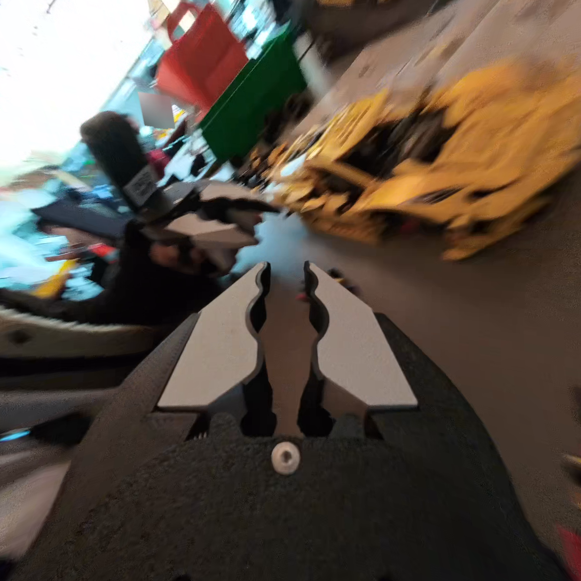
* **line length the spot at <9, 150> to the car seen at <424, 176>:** 709.6 centimeters
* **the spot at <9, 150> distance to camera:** 438.8 centimeters
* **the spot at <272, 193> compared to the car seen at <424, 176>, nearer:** the car seen at <424, 176>
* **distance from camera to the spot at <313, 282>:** 11.9 centimeters
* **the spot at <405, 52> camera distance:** 33.0 centimeters
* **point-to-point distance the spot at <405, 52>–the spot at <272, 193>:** 27.8 centimeters
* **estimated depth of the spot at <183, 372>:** 7.2 centimeters
